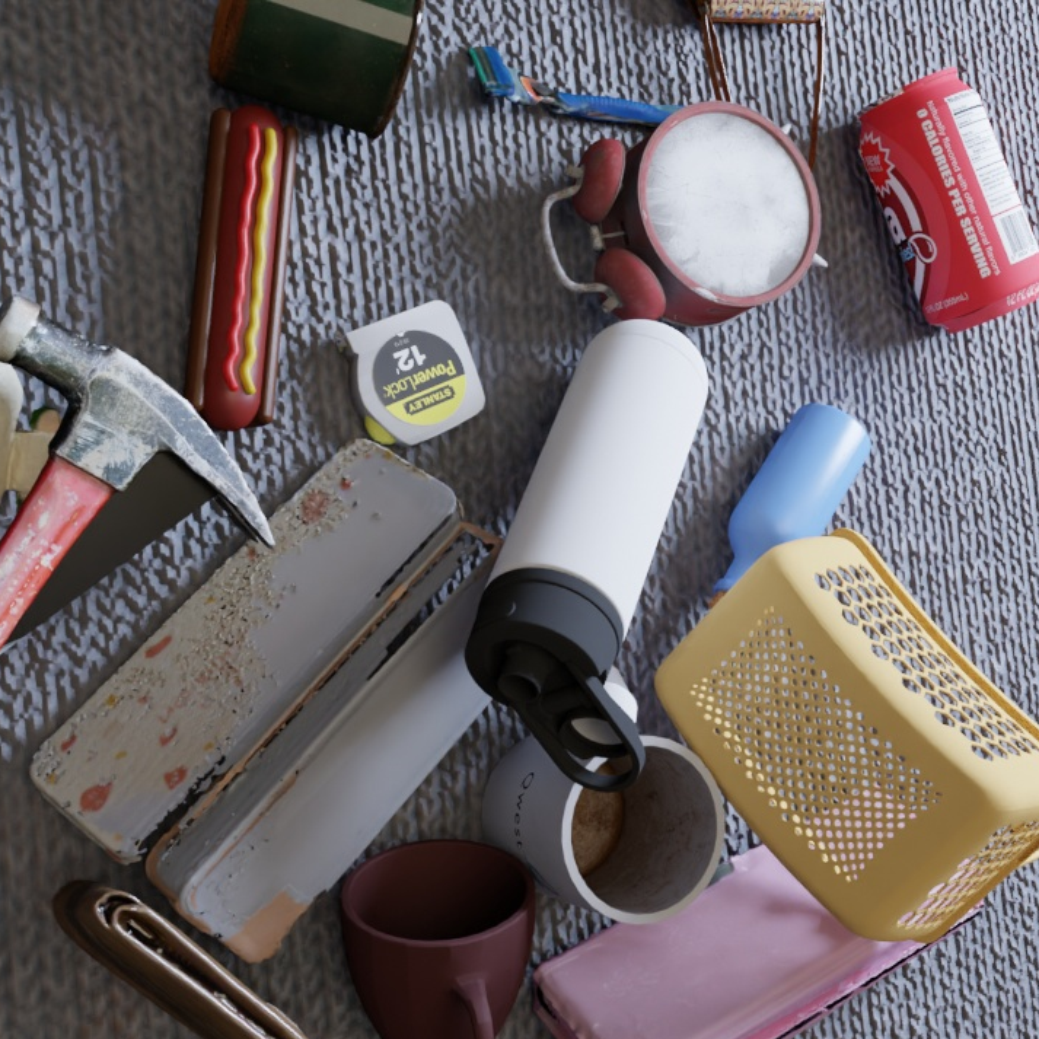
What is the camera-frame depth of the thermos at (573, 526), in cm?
62.9
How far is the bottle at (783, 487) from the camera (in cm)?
73.4
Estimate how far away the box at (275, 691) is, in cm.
61.5
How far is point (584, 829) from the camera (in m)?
0.601
